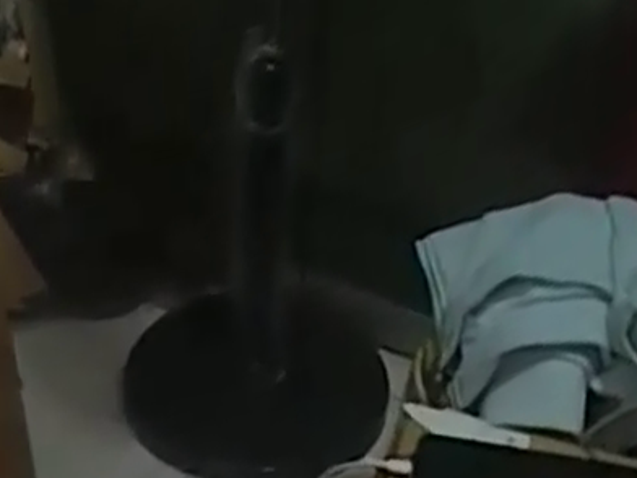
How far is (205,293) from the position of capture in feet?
6.04

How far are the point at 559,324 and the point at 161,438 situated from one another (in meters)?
1.18

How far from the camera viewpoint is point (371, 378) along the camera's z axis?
1.93m

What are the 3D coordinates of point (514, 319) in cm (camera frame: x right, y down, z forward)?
(18.0, 7.8, 103.9)

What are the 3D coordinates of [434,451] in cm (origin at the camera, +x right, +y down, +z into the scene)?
(8.9, 16.8, 84.4)

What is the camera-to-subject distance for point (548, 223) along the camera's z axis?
1.15 metres

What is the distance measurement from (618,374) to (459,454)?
0.736ft

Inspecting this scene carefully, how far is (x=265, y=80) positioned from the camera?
57.46 inches

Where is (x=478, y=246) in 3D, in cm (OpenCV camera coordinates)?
(16.0, 1.0, 113.9)

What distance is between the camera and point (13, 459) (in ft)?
3.50

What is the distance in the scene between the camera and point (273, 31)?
4.560 feet

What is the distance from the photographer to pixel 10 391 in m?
1.01

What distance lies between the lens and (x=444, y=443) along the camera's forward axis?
2.788 feet

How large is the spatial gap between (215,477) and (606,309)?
72.8cm

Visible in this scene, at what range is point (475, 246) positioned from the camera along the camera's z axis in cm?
114.5

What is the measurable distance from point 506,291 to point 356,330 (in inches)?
33.15
